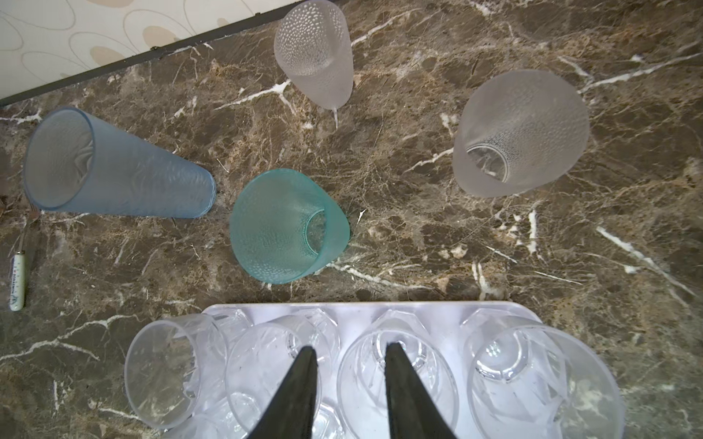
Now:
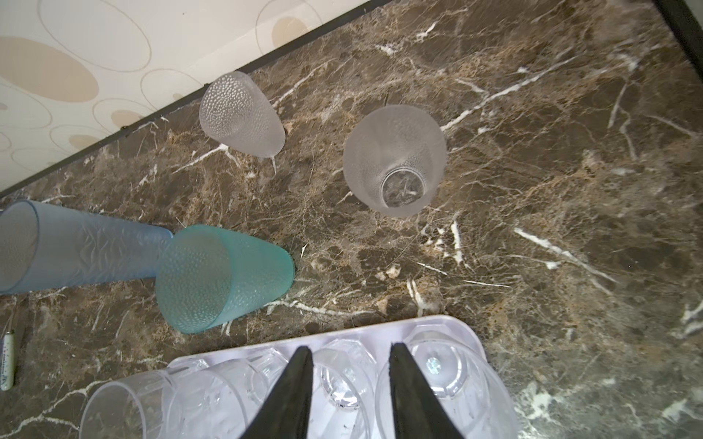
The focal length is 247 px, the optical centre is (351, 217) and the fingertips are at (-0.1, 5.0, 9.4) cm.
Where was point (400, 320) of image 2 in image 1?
[461, 301]
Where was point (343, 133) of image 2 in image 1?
[420, 96]
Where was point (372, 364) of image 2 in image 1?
[427, 339]
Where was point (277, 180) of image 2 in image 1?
[338, 136]
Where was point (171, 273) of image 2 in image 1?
[244, 217]
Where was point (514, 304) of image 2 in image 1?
[584, 302]
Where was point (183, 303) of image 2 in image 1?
[252, 250]
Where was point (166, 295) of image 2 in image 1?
[236, 240]
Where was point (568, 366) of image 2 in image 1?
[629, 367]
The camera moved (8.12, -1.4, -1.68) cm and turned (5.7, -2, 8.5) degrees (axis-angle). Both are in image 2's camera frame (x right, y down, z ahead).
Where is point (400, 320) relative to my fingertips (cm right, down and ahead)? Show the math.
Same point in image 1: (461, 301)
Lens distortion: small
Without the rotation = (461, 301) rotated by (-5.7, 2, -8.5) degrees = (490, 312)
Disparity in x = 490 − 400 = 90 px
Pixels from centre = 490 − 351 = 139 px
Depth = (focal length × move right − pixels from centre × move ahead) / disparity = (247 × 8.12 − 139 × (-1.68)) / 90 = (2005.64 − (-233.52)) / 90 = 2239.16 / 90 = 24.9 cm
Right of the camera ≈ 4.9 cm
Down from the camera ≈ 9.8 cm
Offset = (right, down, depth) − fingertips = (4.9, 9.8, 24.9) − (-0.1, 5.0, 9.4) = (5.0, 4.8, 15.5) cm
If I closed now, would that point be between the fingertips? no
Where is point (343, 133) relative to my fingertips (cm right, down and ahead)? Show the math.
Same point in image 1: (420, 96)
Lens distortion: small
Without the rotation = (420, 96) rotated by (-5.7, 2, -8.5) degrees = (410, 115)
Disparity in x = 410 − 343 = 67 px
Pixels from centre = 410 − 351 = 59 px
Depth = (focal length × move right − pixels from centre × move ahead) / disparity = (247 × 8.12 − 59 × (-1.68)) / 67 = (2005.64 − (-99.12)) / 67 = 2104.76 / 67 = 31.4 cm
Right of the camera ≈ -1.0 cm
Down from the camera ≈ -10.0 cm
Offset = (right, down, depth) − fingertips = (-1.0, -10.0, 31.4) − (-0.1, 5.0, 9.4) = (-0.9, -15.0, 22.0) cm
If I closed now, would that point be between the fingertips? no
